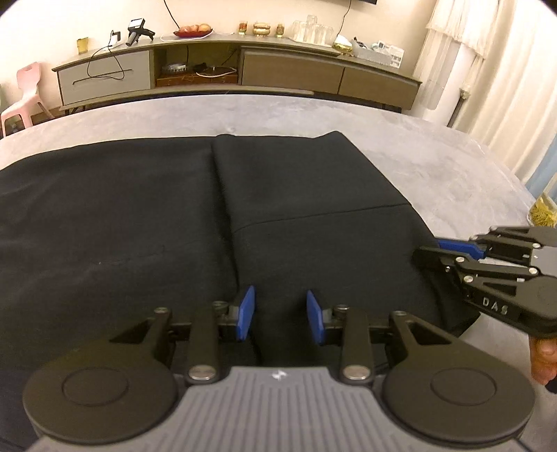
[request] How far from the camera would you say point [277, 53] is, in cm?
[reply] Estimated at 114 centimetres.
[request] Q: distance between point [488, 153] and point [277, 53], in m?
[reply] It's about 1.12 metres.
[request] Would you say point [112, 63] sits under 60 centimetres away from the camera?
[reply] no
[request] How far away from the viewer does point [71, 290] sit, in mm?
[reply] Depth: 132 millimetres.
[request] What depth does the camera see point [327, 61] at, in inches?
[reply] The depth is 47 inches.
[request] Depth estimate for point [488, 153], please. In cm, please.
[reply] Approximately 54 centimetres.
